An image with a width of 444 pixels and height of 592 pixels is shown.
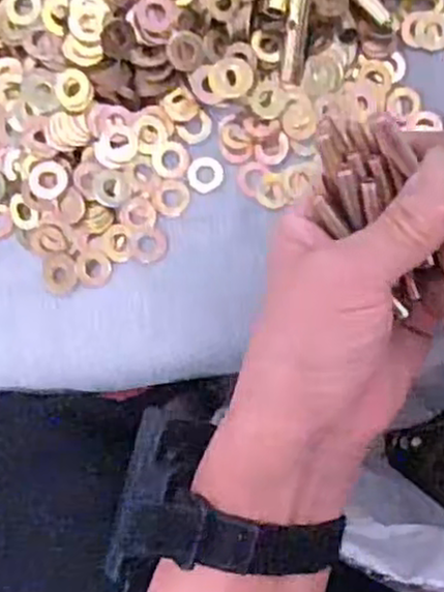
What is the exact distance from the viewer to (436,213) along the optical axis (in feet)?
0.836

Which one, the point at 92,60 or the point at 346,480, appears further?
the point at 92,60

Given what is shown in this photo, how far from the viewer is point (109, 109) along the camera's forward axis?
35.2cm

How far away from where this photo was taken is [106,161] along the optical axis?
35.6cm

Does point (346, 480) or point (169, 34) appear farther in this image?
point (169, 34)

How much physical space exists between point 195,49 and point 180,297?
0.368 ft

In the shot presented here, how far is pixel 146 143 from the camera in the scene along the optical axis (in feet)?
1.161

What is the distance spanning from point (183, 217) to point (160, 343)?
5.9 cm

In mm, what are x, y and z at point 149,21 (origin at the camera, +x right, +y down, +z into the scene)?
(-30, -120, 344)

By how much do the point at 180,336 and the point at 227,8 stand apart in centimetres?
14.8

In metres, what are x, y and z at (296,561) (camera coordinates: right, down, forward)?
(0.029, 0.103, 0.285)

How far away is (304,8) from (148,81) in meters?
0.077

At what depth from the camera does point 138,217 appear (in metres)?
0.357

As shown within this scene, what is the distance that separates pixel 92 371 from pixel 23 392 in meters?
0.034

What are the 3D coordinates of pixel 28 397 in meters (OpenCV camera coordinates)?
(-0.087, 0.048, 0.368)

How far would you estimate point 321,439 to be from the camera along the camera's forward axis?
0.907 ft

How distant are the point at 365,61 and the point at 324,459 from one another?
18.2cm

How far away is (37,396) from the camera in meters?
0.369

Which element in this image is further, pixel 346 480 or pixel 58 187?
pixel 58 187

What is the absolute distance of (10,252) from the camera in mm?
373

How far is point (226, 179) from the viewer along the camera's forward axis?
0.354 metres
